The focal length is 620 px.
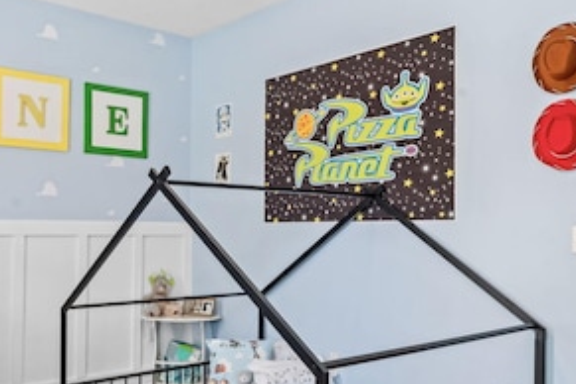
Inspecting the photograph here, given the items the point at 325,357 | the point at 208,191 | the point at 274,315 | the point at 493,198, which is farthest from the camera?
the point at 208,191

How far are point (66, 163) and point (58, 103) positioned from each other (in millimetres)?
381

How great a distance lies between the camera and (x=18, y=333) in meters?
3.75

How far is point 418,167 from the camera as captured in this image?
315 cm

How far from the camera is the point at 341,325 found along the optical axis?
11.5 ft

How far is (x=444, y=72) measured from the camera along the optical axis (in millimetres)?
3072

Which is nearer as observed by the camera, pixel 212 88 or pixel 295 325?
pixel 295 325

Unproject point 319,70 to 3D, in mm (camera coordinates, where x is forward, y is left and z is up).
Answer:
(3718, -181, 698)

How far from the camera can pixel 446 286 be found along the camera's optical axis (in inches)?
118

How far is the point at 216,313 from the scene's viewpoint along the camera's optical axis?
4.32 m

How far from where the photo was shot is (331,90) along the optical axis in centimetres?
363

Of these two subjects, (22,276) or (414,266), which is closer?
(414,266)

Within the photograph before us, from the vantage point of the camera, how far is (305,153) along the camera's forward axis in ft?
12.3

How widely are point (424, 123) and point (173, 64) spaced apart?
2.23 m

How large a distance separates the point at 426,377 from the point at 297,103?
69.3 inches

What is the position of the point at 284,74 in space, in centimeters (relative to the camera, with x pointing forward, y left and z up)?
(397, 3, 72)

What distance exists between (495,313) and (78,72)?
299 cm

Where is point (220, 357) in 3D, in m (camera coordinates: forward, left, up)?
(3.31, 0.37, -0.90)

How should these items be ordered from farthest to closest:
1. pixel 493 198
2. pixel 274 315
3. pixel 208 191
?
pixel 208 191 → pixel 493 198 → pixel 274 315

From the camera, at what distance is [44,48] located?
13.1ft

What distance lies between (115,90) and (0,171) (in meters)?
0.97

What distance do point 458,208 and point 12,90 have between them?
2.73m

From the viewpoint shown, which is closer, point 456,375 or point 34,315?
point 456,375
